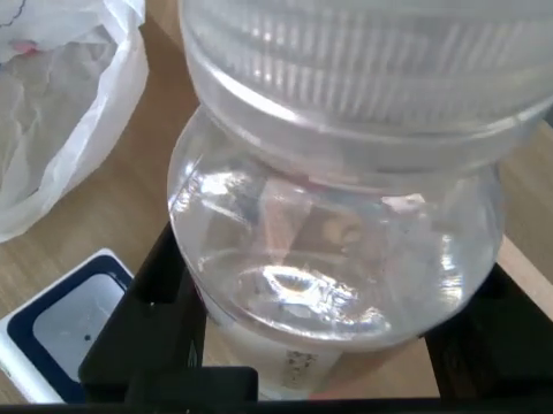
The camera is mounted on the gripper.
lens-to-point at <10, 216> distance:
0.329 m
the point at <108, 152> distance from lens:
0.429 m
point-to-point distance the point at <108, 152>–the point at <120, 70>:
0.092 m
